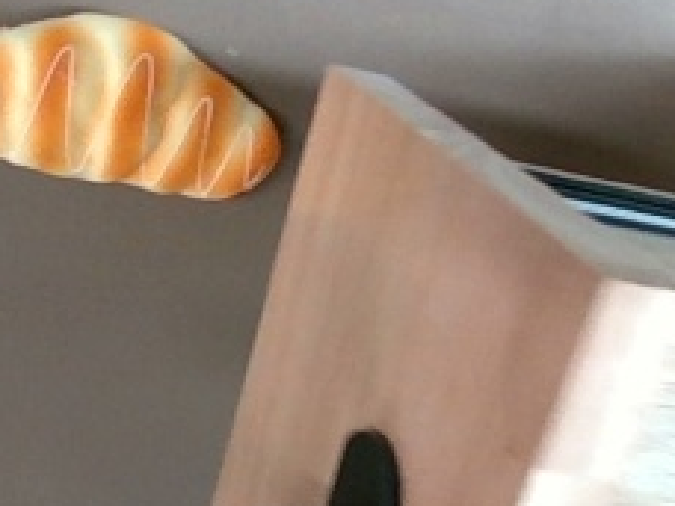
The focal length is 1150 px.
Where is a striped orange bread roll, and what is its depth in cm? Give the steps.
Position in the image: (87, 96)
Opposite edges: (89, 180), (117, 19)
Apparent size = √((117 − 89)² + (180 − 19)²) = 163 px
Real size ≈ 5.9 cm
Distance from the camera = focal length × real size ÷ apparent size = 1150 × 5.9 ÷ 163 = 41.6 cm
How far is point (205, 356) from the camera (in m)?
0.507
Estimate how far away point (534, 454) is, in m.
0.180
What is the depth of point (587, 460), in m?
0.181
